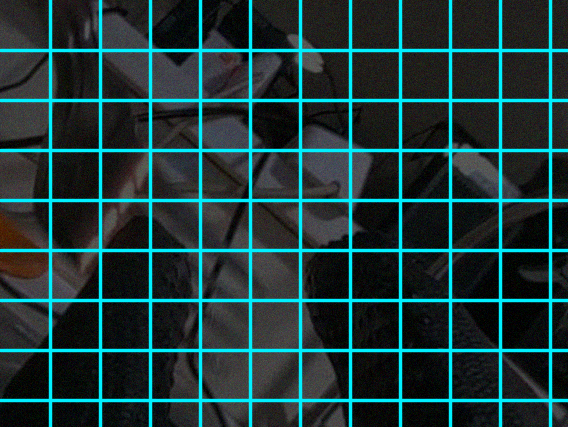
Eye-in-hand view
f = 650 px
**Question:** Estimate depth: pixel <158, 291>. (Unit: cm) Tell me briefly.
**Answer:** From the lens, pixel <158, 291> is about 8.1cm away.

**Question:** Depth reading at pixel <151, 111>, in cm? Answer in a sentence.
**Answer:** Relative to the camera, pixel <151, 111> sits at a depth of 56.4cm.

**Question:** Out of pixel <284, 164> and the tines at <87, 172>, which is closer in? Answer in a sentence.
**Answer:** Looking at pixel <284, 164> and the tines at <87, 172>, the camera sits closer to the tines at <87, 172>.

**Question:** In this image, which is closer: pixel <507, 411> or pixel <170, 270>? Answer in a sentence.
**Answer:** Comparing pixel <507, 411> and pixel <170, 270>, the smaller distance from the camera belongs to pixel <507, 411>.

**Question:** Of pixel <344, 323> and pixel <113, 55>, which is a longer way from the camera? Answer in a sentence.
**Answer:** Depth comparison of pixel <344, 323> and pixel <113, 55>: the farther is pixel <113, 55>.

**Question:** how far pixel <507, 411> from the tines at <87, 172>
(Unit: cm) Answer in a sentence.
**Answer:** In the real scene, pixel <507, 411> and the tines at <87, 172> are separated by 8.7cm, point to point.

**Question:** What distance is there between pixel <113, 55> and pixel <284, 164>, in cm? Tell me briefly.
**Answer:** The 3D distance between pixel <113, 55> and pixel <284, 164> comes to 17.6cm.

